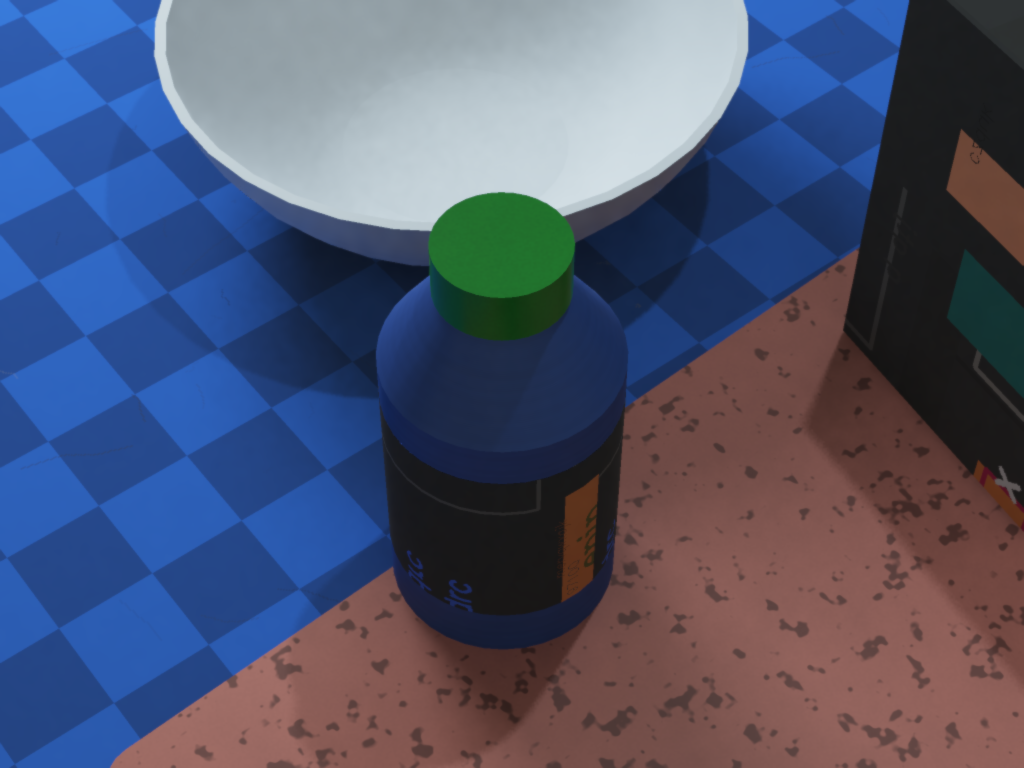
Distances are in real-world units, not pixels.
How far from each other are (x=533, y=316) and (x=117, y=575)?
0.146 metres

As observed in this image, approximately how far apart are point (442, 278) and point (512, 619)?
3.95 inches

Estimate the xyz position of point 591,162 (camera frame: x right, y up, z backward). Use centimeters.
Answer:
(2.3, 6.5, -56.3)

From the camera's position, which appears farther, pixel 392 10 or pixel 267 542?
pixel 392 10

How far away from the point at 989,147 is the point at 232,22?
0.778 feet

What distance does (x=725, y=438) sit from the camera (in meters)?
0.503

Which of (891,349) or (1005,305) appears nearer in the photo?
(1005,305)

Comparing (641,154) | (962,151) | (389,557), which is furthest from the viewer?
(641,154)

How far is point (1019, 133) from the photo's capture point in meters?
0.421

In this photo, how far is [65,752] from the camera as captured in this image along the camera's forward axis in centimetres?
44.4

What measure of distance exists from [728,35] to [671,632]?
175 mm

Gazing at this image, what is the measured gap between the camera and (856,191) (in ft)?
1.845

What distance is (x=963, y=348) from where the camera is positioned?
47.5cm

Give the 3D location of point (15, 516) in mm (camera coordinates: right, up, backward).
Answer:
(-126, -34, -487)

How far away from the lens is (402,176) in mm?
560

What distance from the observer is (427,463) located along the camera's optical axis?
414 millimetres

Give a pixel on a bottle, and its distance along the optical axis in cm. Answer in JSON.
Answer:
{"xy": [502, 428], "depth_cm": 40.1}

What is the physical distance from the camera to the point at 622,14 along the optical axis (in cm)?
58.1
